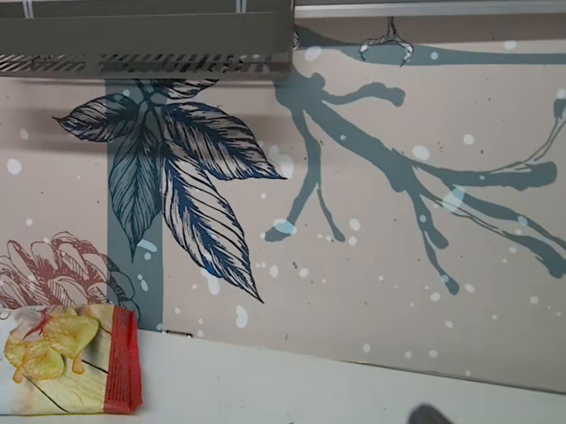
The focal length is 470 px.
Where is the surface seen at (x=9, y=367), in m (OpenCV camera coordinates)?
(-0.292, 0.157, 0.462)

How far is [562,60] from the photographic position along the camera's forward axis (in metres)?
0.585

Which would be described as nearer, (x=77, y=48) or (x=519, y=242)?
(x=77, y=48)

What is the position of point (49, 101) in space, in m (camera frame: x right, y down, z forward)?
(-0.337, -0.150, 0.609)

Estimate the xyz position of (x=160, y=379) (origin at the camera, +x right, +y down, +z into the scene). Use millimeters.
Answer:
(-147, 182, 549)

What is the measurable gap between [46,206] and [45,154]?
0.074m

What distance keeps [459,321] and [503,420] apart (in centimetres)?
11.6

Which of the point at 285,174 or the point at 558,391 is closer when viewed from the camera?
the point at 285,174

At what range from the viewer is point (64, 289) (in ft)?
2.192

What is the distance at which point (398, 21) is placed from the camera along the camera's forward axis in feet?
1.906

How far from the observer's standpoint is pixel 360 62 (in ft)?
1.948

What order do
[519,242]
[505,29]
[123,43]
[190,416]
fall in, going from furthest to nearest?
[519,242]
[505,29]
[190,416]
[123,43]

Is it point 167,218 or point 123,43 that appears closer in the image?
point 123,43

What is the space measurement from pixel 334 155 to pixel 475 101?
0.544 feet

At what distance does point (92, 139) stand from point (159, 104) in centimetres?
11.2

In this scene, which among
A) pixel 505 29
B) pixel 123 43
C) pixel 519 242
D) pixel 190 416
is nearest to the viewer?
pixel 123 43

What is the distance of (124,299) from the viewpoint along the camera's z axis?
669 mm

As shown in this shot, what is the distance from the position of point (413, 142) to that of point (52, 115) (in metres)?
0.485

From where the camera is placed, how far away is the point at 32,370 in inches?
18.34

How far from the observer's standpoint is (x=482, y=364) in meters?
0.672

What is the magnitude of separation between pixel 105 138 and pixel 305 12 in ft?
1.021

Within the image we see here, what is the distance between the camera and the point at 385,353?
0.674m

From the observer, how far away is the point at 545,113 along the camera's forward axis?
0.599 meters
